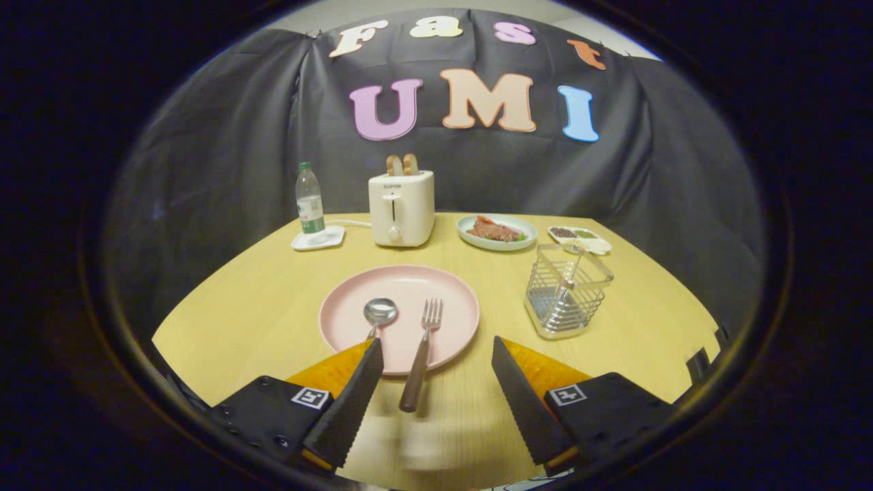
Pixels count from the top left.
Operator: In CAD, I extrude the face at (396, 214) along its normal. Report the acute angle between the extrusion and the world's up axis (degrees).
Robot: about 88 degrees
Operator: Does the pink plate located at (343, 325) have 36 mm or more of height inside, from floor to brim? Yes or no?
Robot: no
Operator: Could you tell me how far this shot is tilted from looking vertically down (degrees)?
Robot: about 64 degrees
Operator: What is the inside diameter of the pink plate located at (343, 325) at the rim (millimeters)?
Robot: about 196 mm
